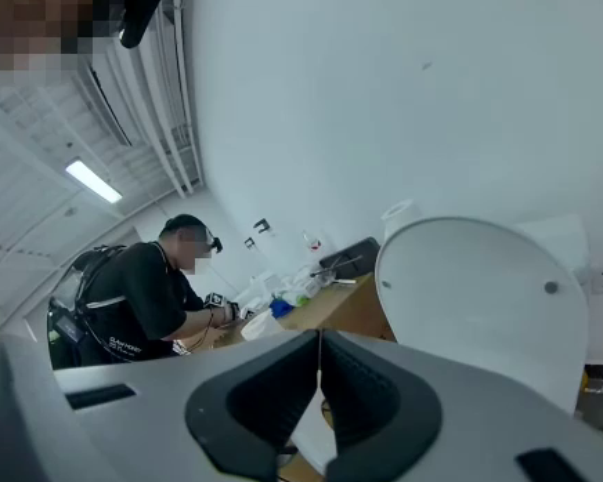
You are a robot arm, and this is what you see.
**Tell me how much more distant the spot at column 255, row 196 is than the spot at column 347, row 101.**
Approximately 1.21 m.

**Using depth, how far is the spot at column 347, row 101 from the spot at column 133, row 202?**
Approximately 4.00 m.

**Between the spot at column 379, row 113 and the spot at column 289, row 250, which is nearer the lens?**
The spot at column 379, row 113.

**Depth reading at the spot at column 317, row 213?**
Approximately 1.07 m.

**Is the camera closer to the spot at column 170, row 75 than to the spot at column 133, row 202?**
Yes.

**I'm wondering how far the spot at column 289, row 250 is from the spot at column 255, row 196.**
Approximately 0.55 m.

